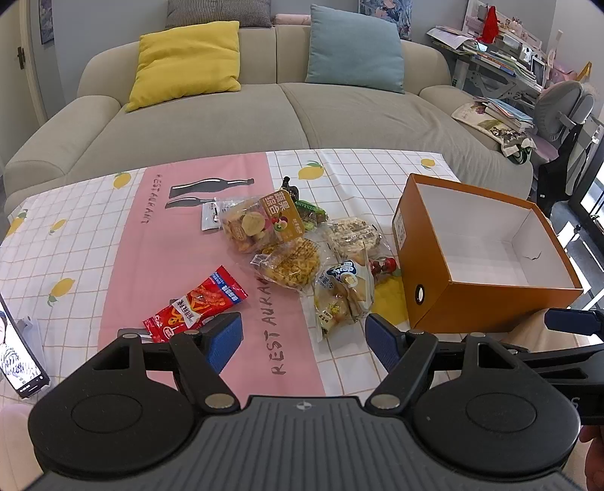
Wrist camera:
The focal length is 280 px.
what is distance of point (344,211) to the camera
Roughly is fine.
50 cm

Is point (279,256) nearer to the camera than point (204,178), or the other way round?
point (279,256)

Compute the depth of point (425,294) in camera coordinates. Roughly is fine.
32 cm

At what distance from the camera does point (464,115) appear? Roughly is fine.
100 cm

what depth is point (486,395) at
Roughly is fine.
5 cm

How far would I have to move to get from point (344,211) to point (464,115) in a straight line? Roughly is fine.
98 cm

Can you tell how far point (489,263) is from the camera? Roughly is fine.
45 cm

